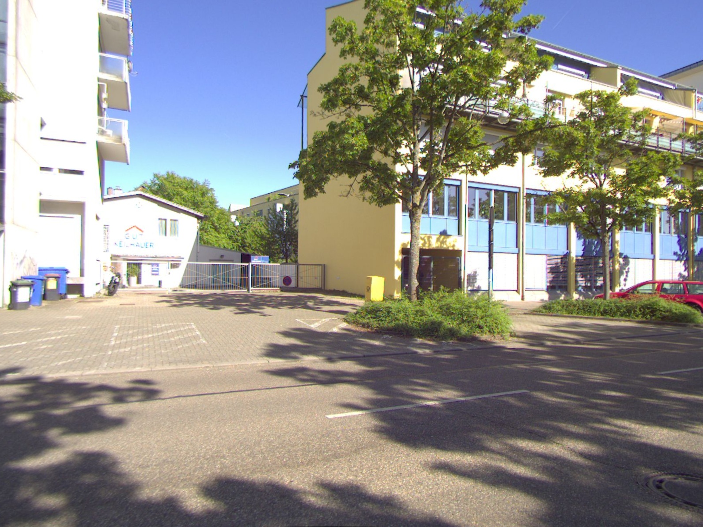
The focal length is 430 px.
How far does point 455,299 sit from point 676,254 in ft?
90.0

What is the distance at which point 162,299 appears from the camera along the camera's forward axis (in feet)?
58.2

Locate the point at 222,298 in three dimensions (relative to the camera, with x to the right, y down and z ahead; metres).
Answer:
(-5.54, 1.45, 18.32)

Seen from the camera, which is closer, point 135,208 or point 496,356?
point 496,356

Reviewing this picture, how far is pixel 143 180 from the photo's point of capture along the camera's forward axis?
49171 mm

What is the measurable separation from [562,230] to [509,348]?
62.1 ft

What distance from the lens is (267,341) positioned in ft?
31.2

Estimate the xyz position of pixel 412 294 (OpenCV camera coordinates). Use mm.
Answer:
(1821, 873, 13012)

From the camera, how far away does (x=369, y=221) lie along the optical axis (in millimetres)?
22595

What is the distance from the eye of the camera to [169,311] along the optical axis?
541 inches

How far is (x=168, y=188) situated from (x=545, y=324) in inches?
1687

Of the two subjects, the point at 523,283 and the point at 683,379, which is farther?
the point at 523,283

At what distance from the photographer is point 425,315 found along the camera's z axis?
11.4m

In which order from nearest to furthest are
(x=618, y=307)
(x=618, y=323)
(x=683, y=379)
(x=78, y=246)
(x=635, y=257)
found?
(x=683, y=379) < (x=618, y=323) < (x=618, y=307) < (x=78, y=246) < (x=635, y=257)

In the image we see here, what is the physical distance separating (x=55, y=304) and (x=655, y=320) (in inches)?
814

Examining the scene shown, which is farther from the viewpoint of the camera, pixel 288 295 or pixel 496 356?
pixel 288 295

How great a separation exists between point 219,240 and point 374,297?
126 ft

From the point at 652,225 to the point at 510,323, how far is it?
71.9 ft

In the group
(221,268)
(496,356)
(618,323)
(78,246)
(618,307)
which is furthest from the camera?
(221,268)

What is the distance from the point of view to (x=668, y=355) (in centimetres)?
892

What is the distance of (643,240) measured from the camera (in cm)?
2951

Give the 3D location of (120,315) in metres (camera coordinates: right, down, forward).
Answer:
(-6.82, 1.47, 12.48)

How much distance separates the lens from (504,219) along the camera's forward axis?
945 inches
